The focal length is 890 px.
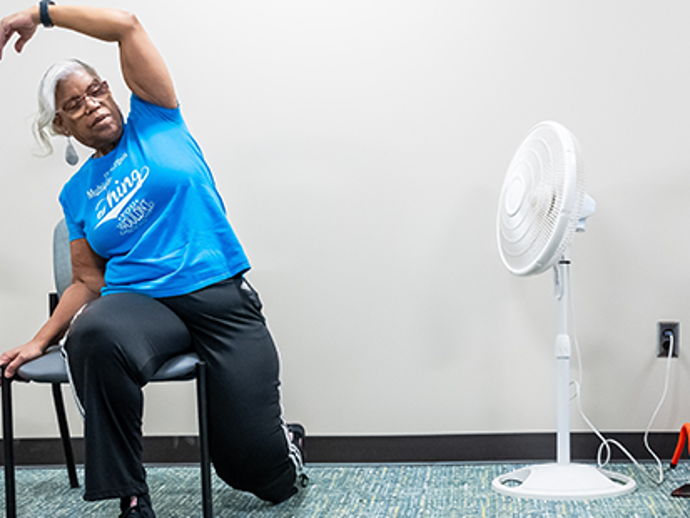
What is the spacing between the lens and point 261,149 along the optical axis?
2731 mm

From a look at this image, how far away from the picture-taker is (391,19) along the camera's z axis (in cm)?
267

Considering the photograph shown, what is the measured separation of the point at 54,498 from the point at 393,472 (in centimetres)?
91

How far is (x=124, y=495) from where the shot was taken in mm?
2002

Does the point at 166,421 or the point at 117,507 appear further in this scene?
the point at 166,421

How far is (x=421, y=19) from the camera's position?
2659 mm

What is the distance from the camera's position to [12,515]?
221 cm

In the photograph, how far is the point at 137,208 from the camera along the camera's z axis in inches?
84.7

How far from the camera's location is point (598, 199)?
2.63 meters

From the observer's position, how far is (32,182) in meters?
2.83

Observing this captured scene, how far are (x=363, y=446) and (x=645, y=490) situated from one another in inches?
33.2

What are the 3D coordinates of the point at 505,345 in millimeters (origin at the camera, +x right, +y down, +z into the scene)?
(488, 261, 2678)

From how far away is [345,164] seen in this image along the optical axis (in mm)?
2704

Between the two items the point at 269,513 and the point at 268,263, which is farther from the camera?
the point at 268,263

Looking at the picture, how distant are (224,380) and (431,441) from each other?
0.81 metres

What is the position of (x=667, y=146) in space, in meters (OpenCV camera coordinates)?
(0.98, -0.34, 2.60)

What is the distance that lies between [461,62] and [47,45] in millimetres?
1275

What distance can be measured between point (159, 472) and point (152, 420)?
0.18 meters

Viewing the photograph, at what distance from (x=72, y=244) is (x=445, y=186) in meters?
1.07

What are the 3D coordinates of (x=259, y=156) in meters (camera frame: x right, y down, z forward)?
(-0.26, -0.31, 2.73)

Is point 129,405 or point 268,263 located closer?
point 129,405
